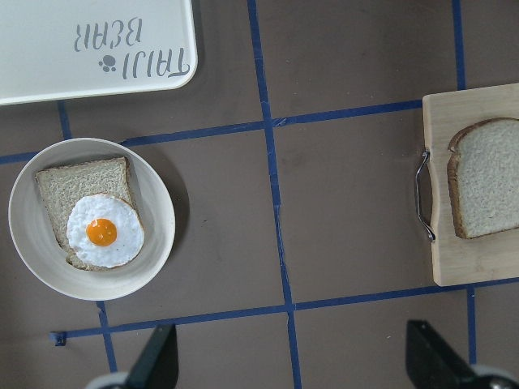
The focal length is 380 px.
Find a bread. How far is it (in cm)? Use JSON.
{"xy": [483, 162], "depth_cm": 44.0}
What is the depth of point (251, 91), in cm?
45.2
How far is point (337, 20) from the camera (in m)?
0.440
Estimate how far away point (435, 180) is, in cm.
45.5
